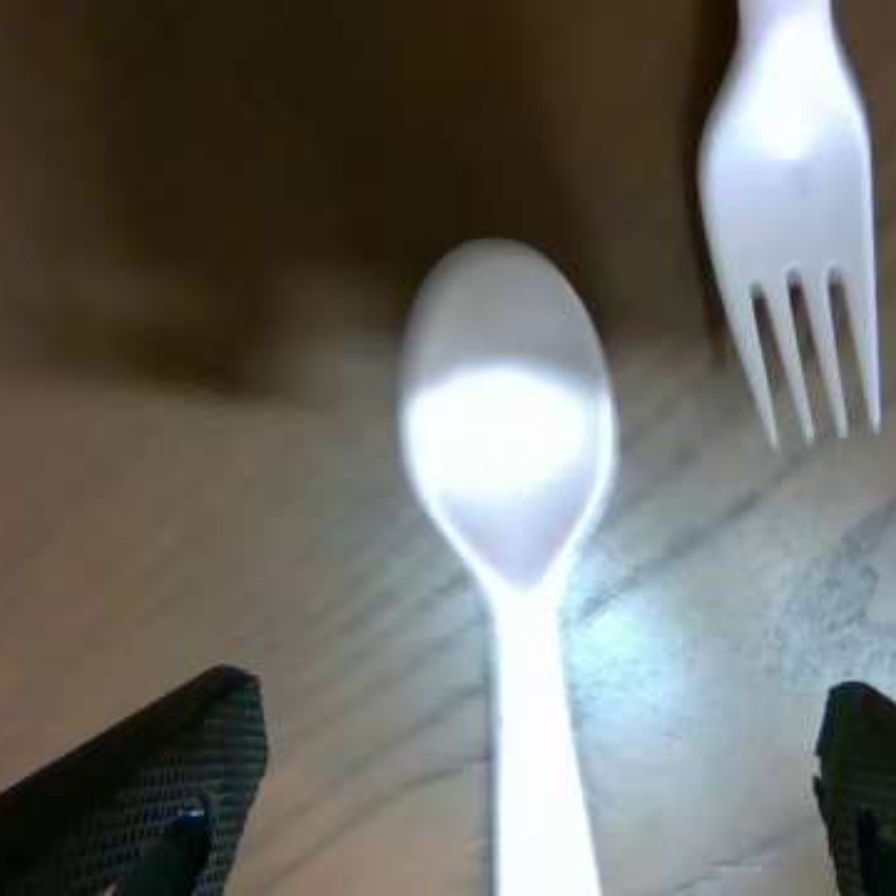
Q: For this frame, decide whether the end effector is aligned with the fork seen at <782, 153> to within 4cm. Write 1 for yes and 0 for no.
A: 0
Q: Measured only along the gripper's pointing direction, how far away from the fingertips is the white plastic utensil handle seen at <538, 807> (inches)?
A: 1.7in
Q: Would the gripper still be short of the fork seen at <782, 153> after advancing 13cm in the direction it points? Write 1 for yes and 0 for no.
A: 0
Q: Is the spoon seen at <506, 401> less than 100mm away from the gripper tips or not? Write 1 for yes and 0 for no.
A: 1
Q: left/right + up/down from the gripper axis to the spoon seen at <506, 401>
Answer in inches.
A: 0.2in left, 1.0in up
